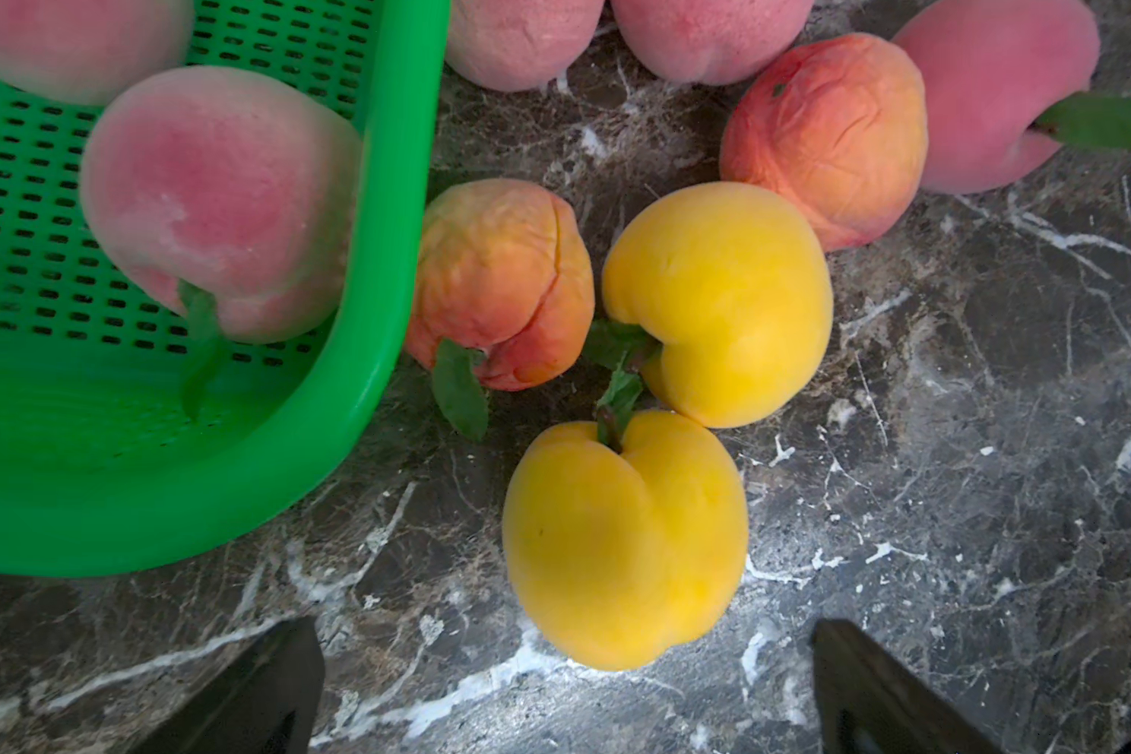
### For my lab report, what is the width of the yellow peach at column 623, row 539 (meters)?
0.078 m

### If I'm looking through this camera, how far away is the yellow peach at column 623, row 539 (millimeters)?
144 mm

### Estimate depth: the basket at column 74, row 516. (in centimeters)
10.6 cm

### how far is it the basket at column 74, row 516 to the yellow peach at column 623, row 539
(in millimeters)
126 mm

